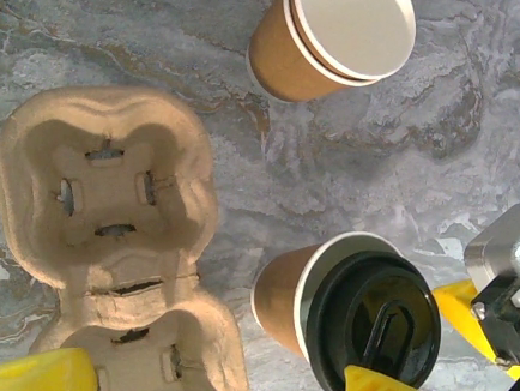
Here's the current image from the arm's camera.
Which way in the image, up or down, should the robot move the tan paper cup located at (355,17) to put it at the black lid?
Down.
Which sideways direction is toward the black lid for the gripper, left or right?
Right.
Considering only the image, should the tan paper cup be slid left or right to align with the gripper?
Left.
